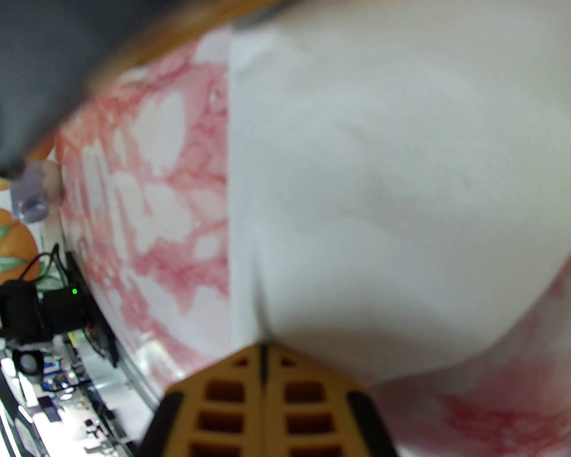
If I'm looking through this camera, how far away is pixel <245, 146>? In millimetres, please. around 95 millimetres
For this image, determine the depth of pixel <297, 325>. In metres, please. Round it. around 0.09 metres
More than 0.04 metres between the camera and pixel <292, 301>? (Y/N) Y
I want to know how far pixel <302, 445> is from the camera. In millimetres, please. around 45 millimetres
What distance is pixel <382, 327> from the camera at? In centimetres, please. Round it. around 7 centimetres
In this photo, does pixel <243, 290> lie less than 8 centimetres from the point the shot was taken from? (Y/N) N
